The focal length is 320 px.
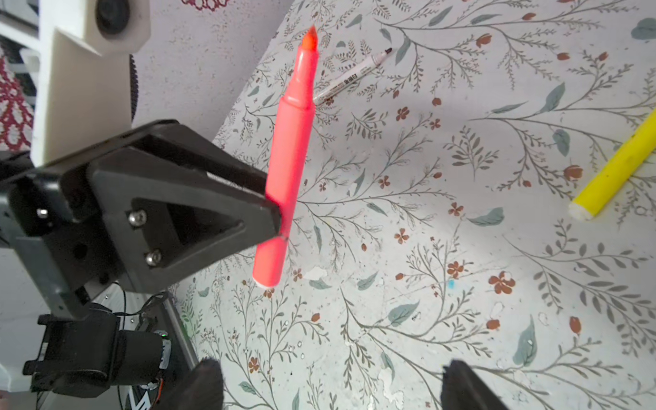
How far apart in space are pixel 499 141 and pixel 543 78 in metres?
0.064

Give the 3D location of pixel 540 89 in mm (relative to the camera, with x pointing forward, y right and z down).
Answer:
(272, 185, -94)

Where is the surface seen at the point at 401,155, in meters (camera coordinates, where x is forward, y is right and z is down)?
(0.338, 0.079, -0.050)

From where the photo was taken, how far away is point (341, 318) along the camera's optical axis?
0.315 m

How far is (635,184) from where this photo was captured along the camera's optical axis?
0.693ft

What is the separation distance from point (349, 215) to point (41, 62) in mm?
273

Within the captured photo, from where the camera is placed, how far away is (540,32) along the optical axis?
0.289 meters

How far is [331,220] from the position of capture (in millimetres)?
368

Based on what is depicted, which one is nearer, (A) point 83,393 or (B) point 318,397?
(B) point 318,397

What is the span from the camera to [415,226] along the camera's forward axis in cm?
30.0

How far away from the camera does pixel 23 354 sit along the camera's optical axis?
0.337 metres

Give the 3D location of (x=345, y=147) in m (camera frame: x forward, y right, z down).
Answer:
(0.395, 0.022, -0.068)

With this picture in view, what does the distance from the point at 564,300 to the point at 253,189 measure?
0.705ft

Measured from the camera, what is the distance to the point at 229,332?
0.406m

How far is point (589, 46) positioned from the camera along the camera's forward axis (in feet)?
0.850

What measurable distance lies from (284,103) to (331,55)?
40.7 cm

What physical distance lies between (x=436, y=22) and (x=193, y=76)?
487 millimetres

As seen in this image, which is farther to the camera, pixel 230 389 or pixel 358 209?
pixel 230 389

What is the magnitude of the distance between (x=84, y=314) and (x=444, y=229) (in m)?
0.255

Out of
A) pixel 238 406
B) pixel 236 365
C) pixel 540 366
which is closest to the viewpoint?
pixel 540 366

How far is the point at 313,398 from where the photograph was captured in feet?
0.998

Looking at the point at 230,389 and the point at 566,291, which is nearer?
the point at 566,291

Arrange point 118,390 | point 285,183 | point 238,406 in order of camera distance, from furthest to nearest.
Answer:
1. point 118,390
2. point 238,406
3. point 285,183
